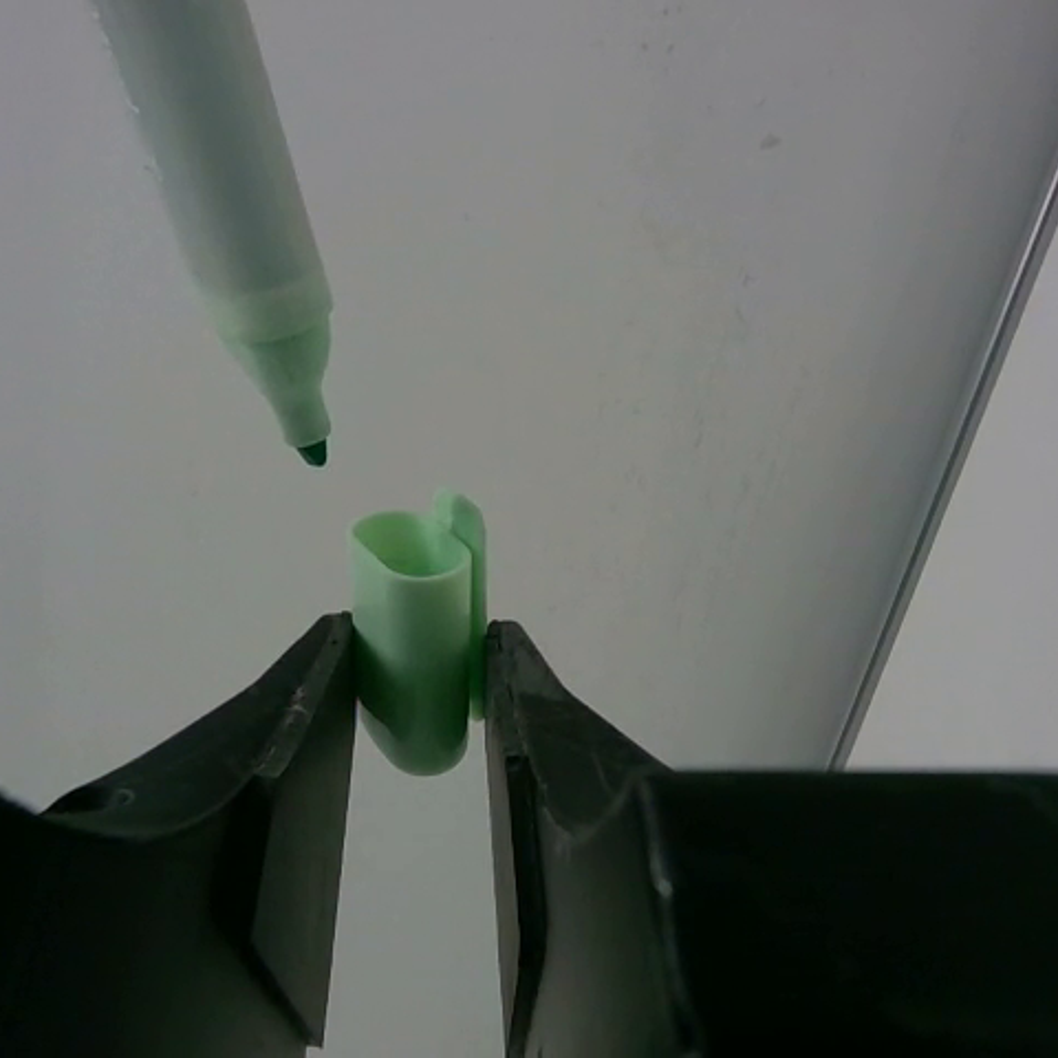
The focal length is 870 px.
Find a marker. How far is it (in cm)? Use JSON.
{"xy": [190, 65], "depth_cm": 8.9}
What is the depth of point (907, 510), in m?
0.55
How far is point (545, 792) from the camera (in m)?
0.07
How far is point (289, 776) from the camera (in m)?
0.09
